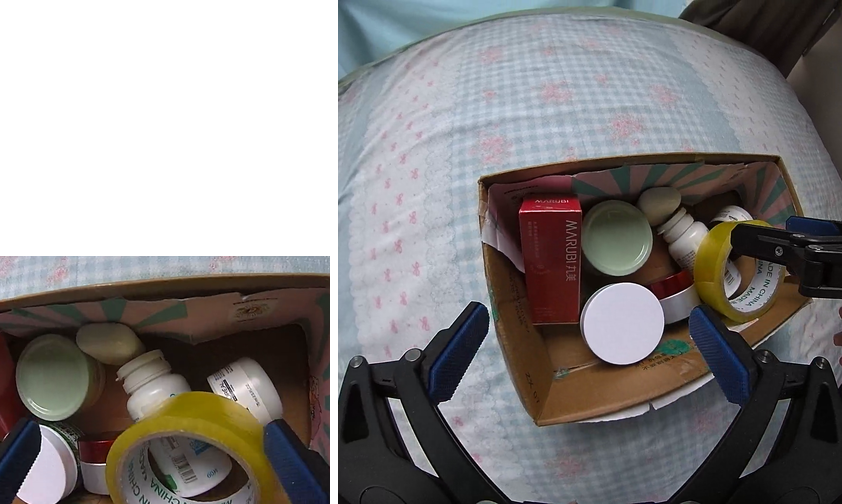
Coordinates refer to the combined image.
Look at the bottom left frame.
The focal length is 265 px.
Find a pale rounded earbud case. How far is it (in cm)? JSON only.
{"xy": [109, 343], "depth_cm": 18.3}
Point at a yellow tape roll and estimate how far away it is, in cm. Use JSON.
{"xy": [189, 466], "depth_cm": 16.1}
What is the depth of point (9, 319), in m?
0.167
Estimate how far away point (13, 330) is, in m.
0.193
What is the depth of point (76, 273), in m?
0.247
